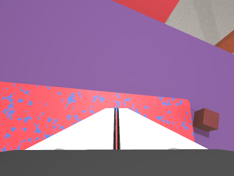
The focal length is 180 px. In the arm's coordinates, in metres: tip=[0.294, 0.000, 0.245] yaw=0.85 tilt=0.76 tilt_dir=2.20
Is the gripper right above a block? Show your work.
Block: at (206, 119)
Going straight down, the gripper lands at: (90, 141)
Offset right in the image: about 0.217 m
Offset up in the image: about 0.041 m
Image right, in the arm's axes = (cos(yaw), sin(yaw)) = (cos(0.85), sin(0.85)) = (0.660, 0.751)
Image up, in the arm's axes = (-sin(yaw), cos(yaw)) = (-0.751, 0.660)
Move = offset right * image right + offset up * image up = 0.217 * (0.660, 0.751) + 0.041 * (-0.751, 0.660) = (0.112, 0.190) m
Target = tip + move = (0.294, 0.000) + (0.112, 0.190) = (0.406, 0.190) m
Length of the move = sqrt(0.112^2 + 0.190^2) = 0.221 m
Lined up (within 0.02 m)? 0.221 >= 0.02, so no
